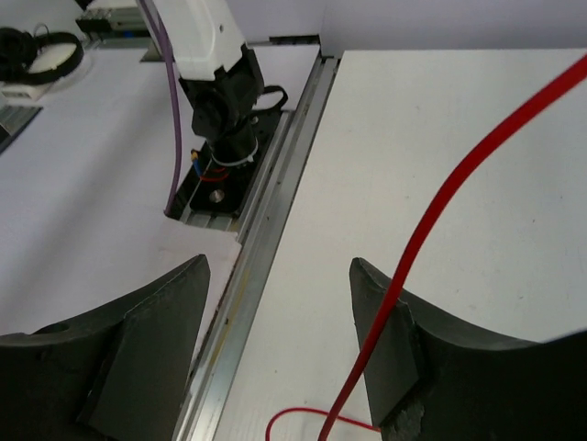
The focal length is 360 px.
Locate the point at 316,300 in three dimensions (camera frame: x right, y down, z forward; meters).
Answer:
(0.023, 0.075, 0.362)

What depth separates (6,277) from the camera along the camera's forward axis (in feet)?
1.463

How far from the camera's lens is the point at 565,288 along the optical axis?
32.9cm

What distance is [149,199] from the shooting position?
19.17 inches

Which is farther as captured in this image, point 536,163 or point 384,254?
point 536,163

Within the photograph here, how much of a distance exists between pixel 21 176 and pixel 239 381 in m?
0.504

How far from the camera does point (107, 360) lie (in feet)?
0.231

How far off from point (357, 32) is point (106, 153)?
1.554ft

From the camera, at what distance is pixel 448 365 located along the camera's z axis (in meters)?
0.058

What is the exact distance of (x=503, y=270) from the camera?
349mm

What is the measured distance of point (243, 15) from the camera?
66.1 centimetres

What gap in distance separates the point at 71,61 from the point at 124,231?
18.63 inches

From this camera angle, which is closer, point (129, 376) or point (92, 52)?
point (129, 376)

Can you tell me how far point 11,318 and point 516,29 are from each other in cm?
81.3

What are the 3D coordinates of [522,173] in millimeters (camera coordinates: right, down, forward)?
(266, -61, 414)

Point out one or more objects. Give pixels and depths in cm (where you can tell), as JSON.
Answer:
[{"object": "aluminium rail", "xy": [274, 184], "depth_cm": 47.1}, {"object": "cable", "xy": [429, 219]}]

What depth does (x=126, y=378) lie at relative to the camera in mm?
78

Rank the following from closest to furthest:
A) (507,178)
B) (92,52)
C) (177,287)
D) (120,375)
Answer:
1. (120,375)
2. (177,287)
3. (507,178)
4. (92,52)
